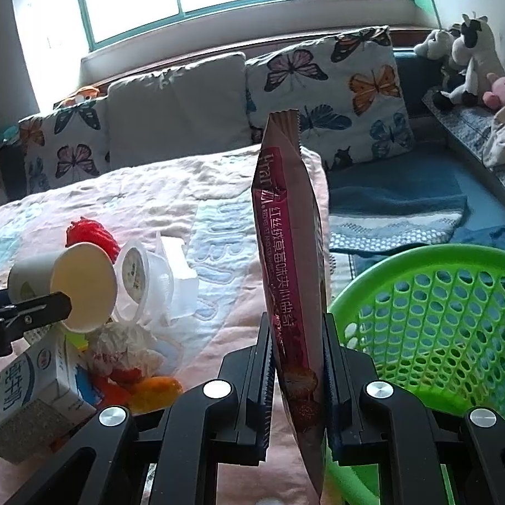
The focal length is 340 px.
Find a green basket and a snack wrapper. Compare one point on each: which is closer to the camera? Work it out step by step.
Green basket: at (467, 326), depth ≈ 34.0 cm
Snack wrapper: at (286, 208), depth ≈ 8.5 cm
Depths: 8.5 < 34.0
Answer: snack wrapper
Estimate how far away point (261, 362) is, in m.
0.088
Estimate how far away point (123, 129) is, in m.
1.173
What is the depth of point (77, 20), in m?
1.570
